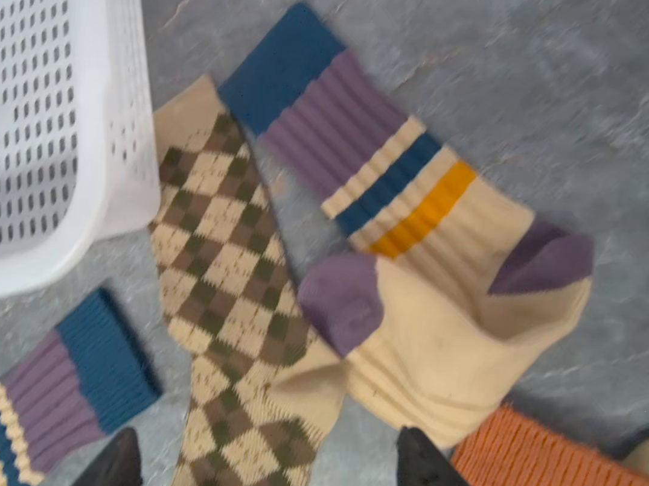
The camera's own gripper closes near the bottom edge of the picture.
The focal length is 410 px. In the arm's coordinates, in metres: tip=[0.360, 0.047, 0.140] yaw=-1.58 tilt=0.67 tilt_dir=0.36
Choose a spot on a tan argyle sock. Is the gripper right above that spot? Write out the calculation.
Tan argyle sock: pixel (268, 386)
Spot straight below the gripper: (330, 369)
Error right in the image ≈ -0.033 m
Error up in the image ≈ -0.010 m
Image right, in the arm's axes = (cos(yaw), sin(yaw)) = (cos(-1.58), sin(-1.58)) = (-0.009, -1.000)
Image up, in the arm's axes = (-sin(yaw), cos(yaw)) = (1.000, -0.009)
Move = error right × image right + error up × image up = -0.033 × (-0.009, -1.000) + (-0.010) × (1.000, -0.009) = (-0.010, 0.033) m
New position = tip + move = (0.360, 0.047) + (-0.010, 0.033) = (0.350, 0.080) m
Distance to move = √((-0.010)² + 0.033²) = 0.034 m
Lined up (within 0.02 m)? 0.034 ≥ 0.02, so no
